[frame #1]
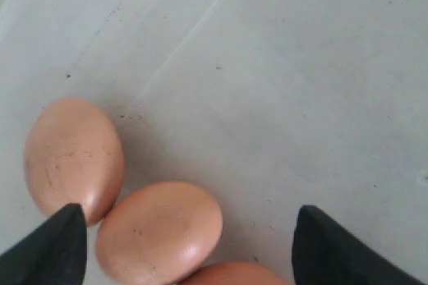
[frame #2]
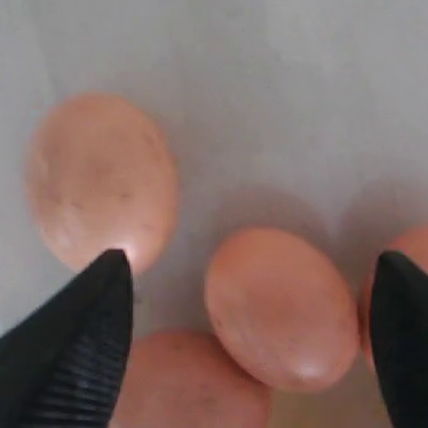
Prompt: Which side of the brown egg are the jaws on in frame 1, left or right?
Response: right

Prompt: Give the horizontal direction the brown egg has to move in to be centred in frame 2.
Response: left

